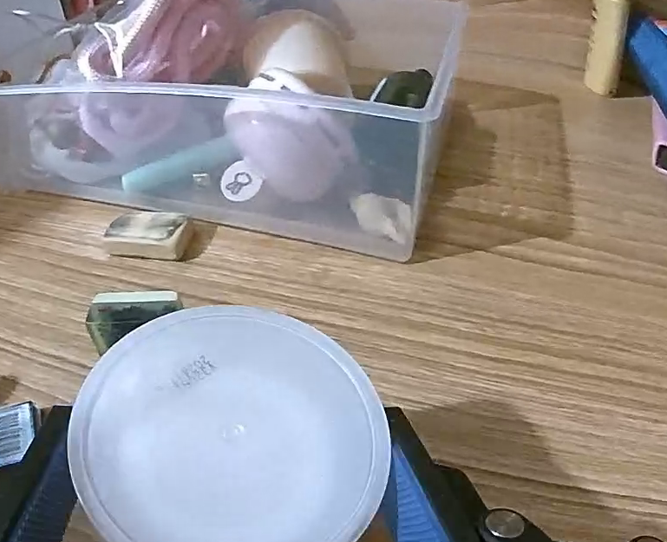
Of the surface at x=29, y=525 and the surface at x=602, y=405, the camera is farther from the surface at x=602, y=405.
Of the surface at x=447, y=232 and the surface at x=272, y=338, the camera is farther from the surface at x=447, y=232.
Of the surface at x=614, y=247 and the surface at x=274, y=529, the camera is farther from the surface at x=614, y=247.
Measured in 3D, the distance from the surface at x=29, y=525 to the surface at x=602, y=405 is 181 mm.
